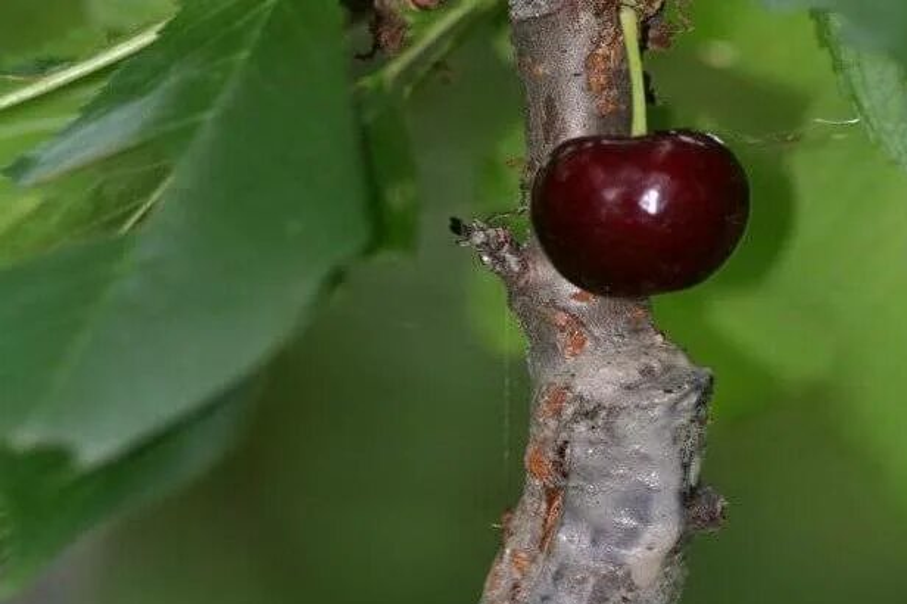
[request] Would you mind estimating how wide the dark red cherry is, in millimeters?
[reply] 24 mm
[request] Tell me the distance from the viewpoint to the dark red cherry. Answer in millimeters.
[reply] 216 mm
